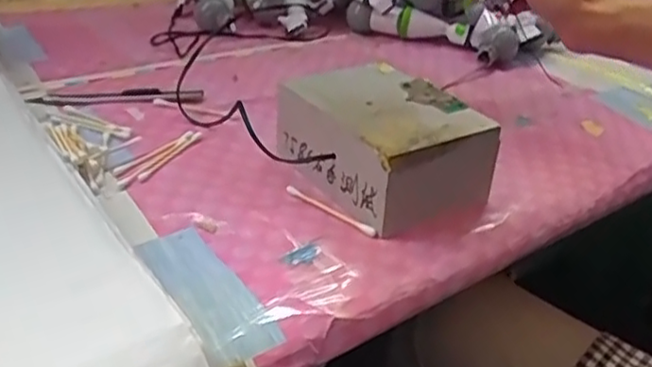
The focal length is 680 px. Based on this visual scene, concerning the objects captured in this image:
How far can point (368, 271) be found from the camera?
38.0cm

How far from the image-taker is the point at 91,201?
0.400m

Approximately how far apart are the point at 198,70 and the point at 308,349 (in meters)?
0.310

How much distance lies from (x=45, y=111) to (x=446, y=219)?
1.029ft

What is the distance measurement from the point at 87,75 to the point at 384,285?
0.355 meters

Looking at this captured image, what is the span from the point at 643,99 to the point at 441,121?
0.927ft

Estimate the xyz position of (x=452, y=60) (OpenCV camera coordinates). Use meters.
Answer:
(0.127, -0.124, 0.686)

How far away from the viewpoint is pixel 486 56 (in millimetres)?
661

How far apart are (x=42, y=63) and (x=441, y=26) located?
1.309 feet

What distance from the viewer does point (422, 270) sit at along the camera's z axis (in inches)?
15.10

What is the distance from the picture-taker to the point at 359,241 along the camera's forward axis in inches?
15.83

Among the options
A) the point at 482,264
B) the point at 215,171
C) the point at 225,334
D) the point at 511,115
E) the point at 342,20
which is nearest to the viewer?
the point at 225,334

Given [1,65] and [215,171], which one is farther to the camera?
[1,65]

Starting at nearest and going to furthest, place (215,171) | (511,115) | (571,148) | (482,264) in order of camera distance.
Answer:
(482,264)
(215,171)
(571,148)
(511,115)

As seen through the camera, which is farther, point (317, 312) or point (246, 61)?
point (246, 61)

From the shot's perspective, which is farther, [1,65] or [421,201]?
[1,65]

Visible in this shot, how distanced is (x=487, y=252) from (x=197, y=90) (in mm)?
275

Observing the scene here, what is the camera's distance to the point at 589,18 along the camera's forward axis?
503 millimetres

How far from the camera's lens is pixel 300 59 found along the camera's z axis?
65.2 centimetres

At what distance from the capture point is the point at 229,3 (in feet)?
2.397

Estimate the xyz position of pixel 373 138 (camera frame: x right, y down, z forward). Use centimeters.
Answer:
(2.8, -2.6, 39.9)

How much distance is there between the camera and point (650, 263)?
1.578m

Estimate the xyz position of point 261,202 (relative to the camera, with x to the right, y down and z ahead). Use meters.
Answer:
(-0.041, 0.012, 0.432)
